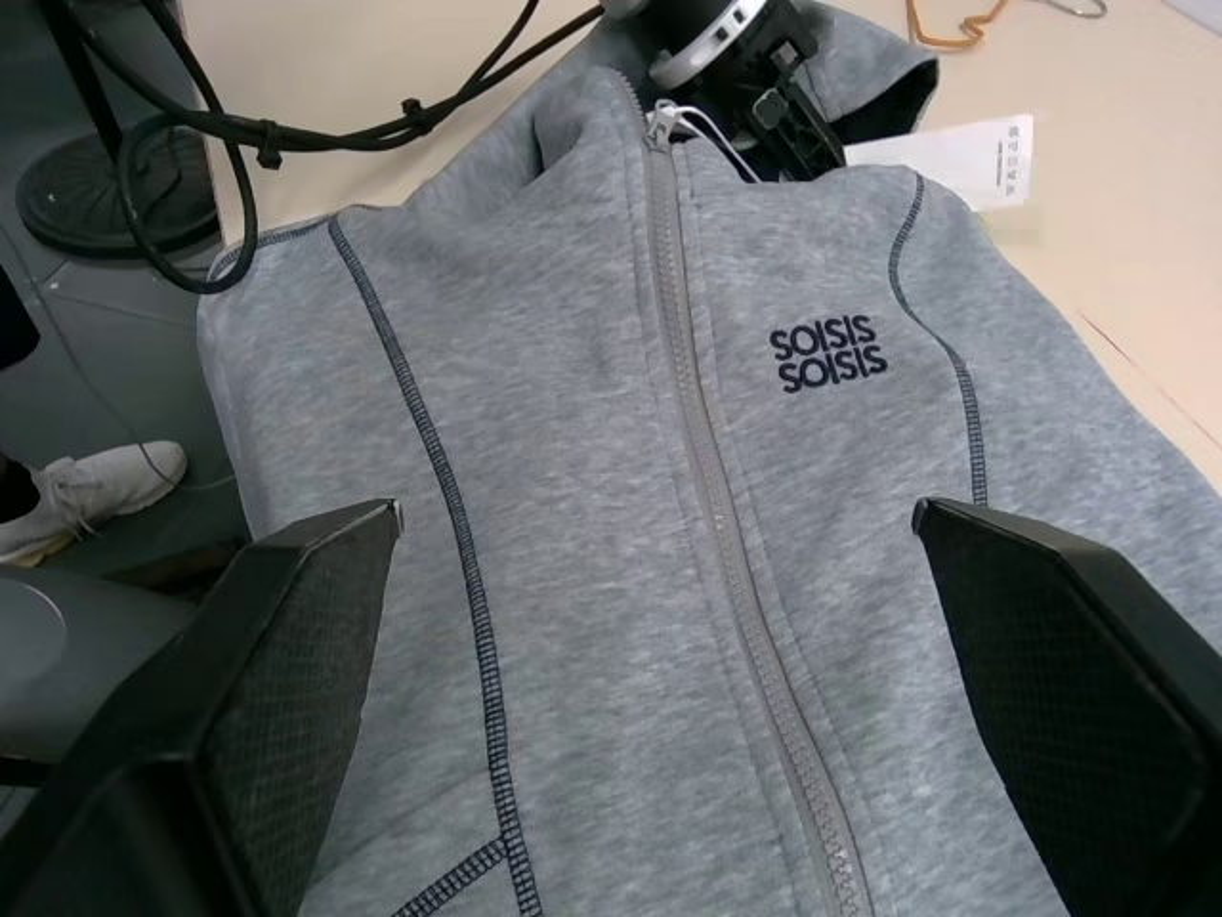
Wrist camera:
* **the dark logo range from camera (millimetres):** 290
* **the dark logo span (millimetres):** 40
